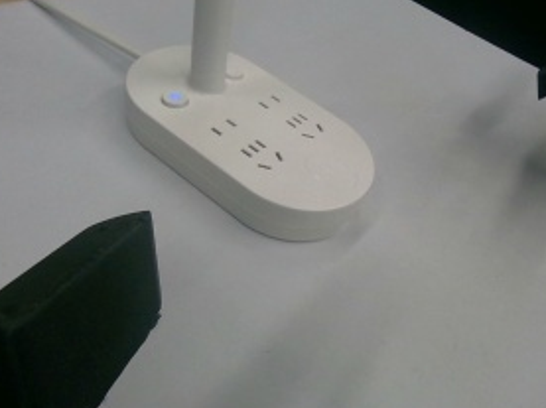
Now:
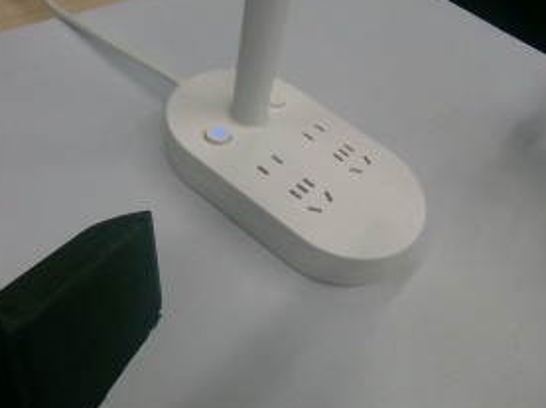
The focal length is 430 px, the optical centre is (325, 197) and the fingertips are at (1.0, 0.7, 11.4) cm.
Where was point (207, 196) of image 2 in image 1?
[162, 156]
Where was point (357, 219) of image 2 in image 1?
[306, 177]
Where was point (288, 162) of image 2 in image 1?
[242, 126]
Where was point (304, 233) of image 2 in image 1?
[253, 187]
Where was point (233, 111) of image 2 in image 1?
[190, 80]
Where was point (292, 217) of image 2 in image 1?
[242, 173]
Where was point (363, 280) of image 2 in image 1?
[314, 237]
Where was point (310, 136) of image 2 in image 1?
[265, 105]
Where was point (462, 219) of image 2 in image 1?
[415, 190]
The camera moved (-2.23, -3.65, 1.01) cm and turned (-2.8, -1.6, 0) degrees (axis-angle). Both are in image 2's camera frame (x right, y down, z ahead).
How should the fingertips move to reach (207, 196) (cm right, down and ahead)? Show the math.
In image 1: (162, 156)
Lens distortion: small
Corrected for the turn = (162, 156) rotated by (2.8, 1.6, 0) degrees = (175, 135)
Shift in y = 135 - 196 = -61 px
Pixels from centre = 135 - 197 = -62 px
Depth = (focal length * move down - pixels from centre * move ahead) / shift = (430 * (-3.65) - (-62) * 1.01) / (-61) = (-1569.5 - (-62.62)) / (-61) = -1506.88 / (-61) = 24.7 cm
Right of the camera = (x - centre x) * depth / focal length = (207 - 325) * 24.7 / 430 = -6.8 cm
Down from the camera = (y - centre y) * depth / focal length = (196 - 197) * 24.7 / 430 = -0.1 cm
From the fingertips = (right, down, depth) - fingertips = (-6.8, -0.1, 24.7) - (1.0, 0.7, 11.4) = (-7.8, -0.8, 13.3) cm
If I closed now, would that point be between the fingertips? no
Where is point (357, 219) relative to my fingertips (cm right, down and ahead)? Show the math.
In image 1: (306, 177)
Lens distortion: small
Corrected for the turn = (306, 177) rotated by (2.8, 1.6, 0) degrees = (318, 156)
Shift in y = 156 - 219 = -63 px
Pixels from centre = 156 - 197 = -41 px
Depth = (focal length * move down - pixels from centre * move ahead) / shift = (430 * (-3.65) - (-41) * 1.01) / (-63) = (-1569.5 - (-41.41)) / (-63) = -1528.09 / (-63) = 24.3 cm
Right of the camera = (x - centre x) * depth / focal length = (357 - 325) * 24.3 / 430 = 1.8 cm
Down from the camera = (y - centre y) * depth / focal length = (219 - 197) * 24.3 / 430 = 1.2 cm
From the fingertips = (right, down, depth) - fingertips = (1.8, 1.2, 24.3) - (1.0, 0.7, 11.4) = (0.8, 0.5, 12.9) cm
If I closed now, would that point be between the fingertips? no
